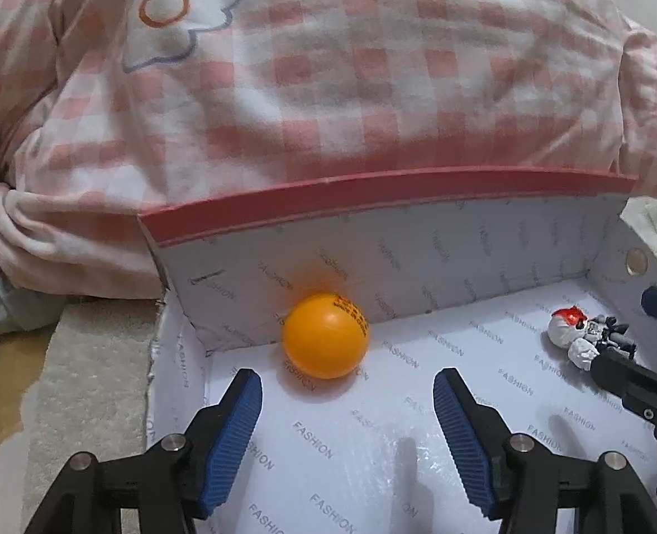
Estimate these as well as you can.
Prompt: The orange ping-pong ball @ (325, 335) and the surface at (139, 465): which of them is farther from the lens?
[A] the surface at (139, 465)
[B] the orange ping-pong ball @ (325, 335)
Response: B

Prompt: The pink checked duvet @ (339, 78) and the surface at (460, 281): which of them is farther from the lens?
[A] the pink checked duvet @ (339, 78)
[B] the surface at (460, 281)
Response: B

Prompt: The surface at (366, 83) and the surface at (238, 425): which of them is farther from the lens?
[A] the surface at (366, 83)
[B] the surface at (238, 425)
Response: A

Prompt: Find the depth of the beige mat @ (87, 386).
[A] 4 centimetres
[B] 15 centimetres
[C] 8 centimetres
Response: B

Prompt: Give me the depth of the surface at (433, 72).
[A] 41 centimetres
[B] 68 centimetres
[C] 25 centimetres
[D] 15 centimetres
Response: D

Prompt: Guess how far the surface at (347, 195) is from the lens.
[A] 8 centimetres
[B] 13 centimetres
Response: B

